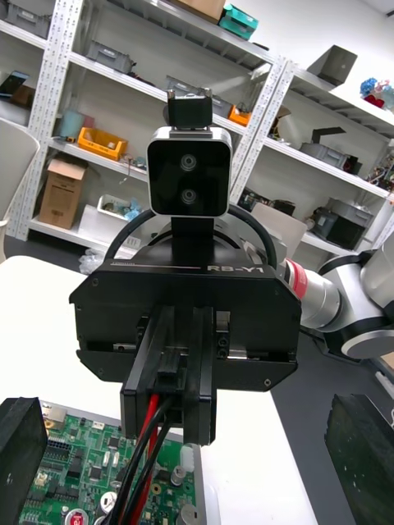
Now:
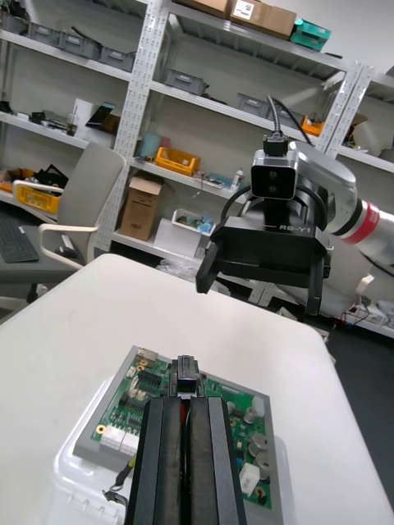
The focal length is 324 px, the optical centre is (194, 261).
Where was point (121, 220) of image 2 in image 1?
[39, 206]
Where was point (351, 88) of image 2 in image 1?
[276, 81]
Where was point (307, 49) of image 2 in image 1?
[235, 36]
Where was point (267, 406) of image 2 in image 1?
[197, 456]
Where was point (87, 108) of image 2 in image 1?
out of view
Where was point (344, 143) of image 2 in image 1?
[269, 135]
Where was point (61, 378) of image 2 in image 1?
out of view
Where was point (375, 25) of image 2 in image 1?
[298, 21]
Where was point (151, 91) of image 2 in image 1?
[71, 63]
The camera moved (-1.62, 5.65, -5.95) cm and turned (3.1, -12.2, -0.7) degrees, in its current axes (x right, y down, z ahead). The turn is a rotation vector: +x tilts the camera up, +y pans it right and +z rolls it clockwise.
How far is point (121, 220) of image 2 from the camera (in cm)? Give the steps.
Same point in image 1: (39, 206)
Lens distortion: small
With the camera's turn undone = (39, 206) rotated by (-3.1, 12.2, 0.7) degrees = (118, 226)
Parallax in y = 226 − 220 = 6 px, too small to triangulate
Depth ≈ 286.2 cm
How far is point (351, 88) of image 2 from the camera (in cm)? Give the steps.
Same point in image 1: (276, 81)
Lens distortion: small
With the camera's turn undone = (276, 81) rotated by (-3.1, 12.2, 0.7) degrees = (353, 91)
Parallax in y = 91 − 88 = 3 px, too small to triangulate
Depth ≈ 232.5 cm
